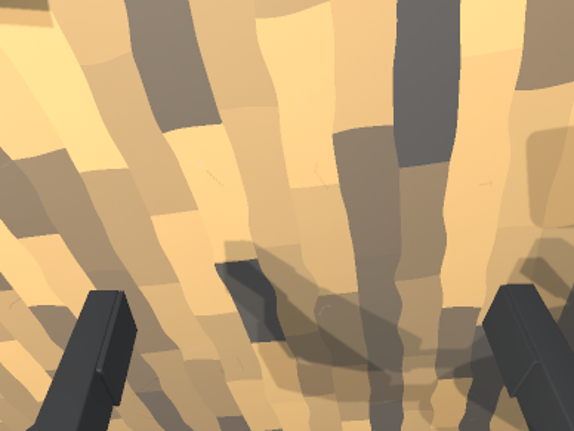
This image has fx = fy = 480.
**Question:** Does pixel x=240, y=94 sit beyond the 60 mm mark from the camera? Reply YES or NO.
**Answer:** YES

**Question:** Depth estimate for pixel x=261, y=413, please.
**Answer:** ~271 mm

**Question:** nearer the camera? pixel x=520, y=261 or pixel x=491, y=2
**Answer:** pixel x=491, y=2

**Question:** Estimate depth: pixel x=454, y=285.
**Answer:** ~197 mm

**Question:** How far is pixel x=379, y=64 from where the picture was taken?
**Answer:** ~133 mm

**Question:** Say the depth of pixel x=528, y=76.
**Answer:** ~136 mm

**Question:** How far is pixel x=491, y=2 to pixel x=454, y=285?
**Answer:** ~113 mm

